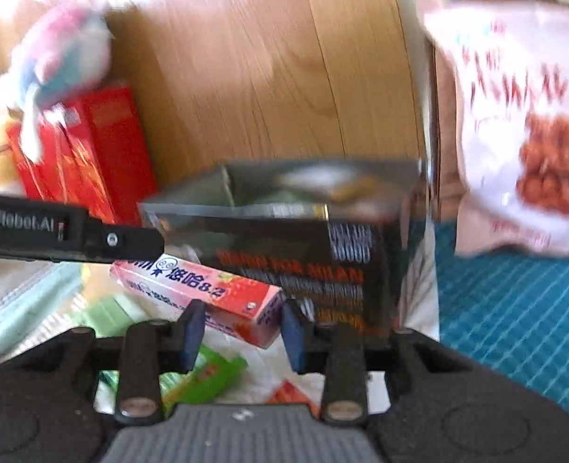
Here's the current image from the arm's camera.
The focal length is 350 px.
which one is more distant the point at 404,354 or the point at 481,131 I'd go with the point at 481,131.
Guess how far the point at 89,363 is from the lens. 0.069 m from the camera.
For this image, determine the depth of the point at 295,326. 0.106 m, roughly.
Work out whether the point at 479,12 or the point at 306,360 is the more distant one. It's the point at 479,12.
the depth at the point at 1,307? I'd estimate 0.279 m.
